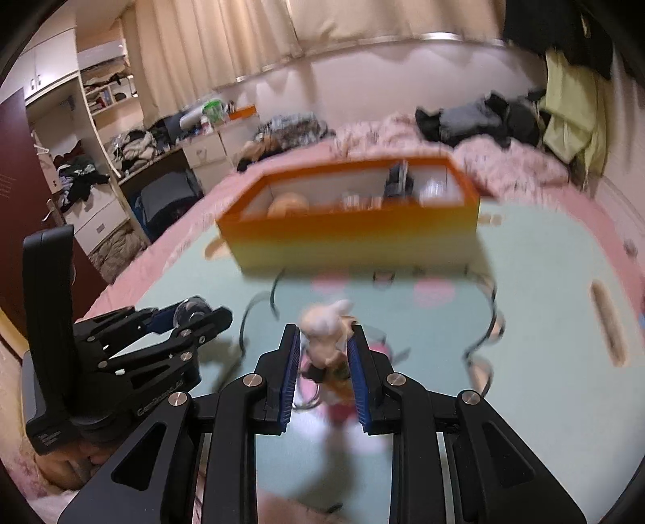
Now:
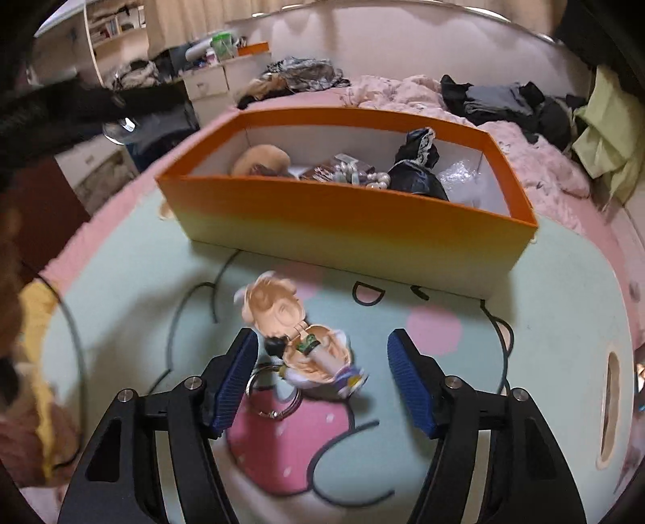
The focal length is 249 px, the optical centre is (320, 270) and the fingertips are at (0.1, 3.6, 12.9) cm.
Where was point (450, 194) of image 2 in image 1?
[425, 200]
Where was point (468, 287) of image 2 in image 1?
[450, 258]
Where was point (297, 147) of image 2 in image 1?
[310, 193]
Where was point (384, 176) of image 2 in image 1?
[379, 199]
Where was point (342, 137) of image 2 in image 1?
[342, 180]
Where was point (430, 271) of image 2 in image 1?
[420, 252]
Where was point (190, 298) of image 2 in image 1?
[251, 309]
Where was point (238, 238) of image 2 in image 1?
[282, 260]
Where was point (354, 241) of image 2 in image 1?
[366, 242]
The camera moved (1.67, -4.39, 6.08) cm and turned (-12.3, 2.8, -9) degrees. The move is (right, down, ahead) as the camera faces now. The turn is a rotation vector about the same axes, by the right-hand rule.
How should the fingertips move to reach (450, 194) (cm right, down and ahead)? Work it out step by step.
Match in image 1: (425, 200)
Lens distortion: too large to triangulate
Depth by eye: about 17.9 cm
Right of the camera: about 10.8 cm
Down from the camera: about -6.3 cm
Offset = (right, down, depth) - fingertips = (10.8, -6.3, 17.9) - (0.1, 3.6, 12.9) = (10.7, -9.9, 5.0) cm
Would closing now pinch that exact spot? no
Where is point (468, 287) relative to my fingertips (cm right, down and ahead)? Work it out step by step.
Match in image 1: (450, 258)
Lens distortion: significant, but it mostly cancels in the depth
With the camera's turn undone = (450, 258) rotated by (12.3, -2.8, 9) degrees = (442, 224)
Disparity in y = 224 - 287 = -63 px
Pixels from centre = 224 - 270 = -46 px
Depth = (focal length * move down - pixels from centre * move ahead) / disparity = (249 * (-4.39) - (-46) * 6.08) / (-63) = (-1093.11 - (-279.68)) / (-63) = -813.43 / (-63) = 12.9 cm
Right of the camera: about 8.8 cm
Down from the camera: about 1.0 cm
Offset = (right, down, depth) - fingertips = (8.8, 1.0, 12.9) - (0.1, 3.6, 12.9) = (8.7, -2.6, 0.0) cm
Would closing now pinch that exact spot? no
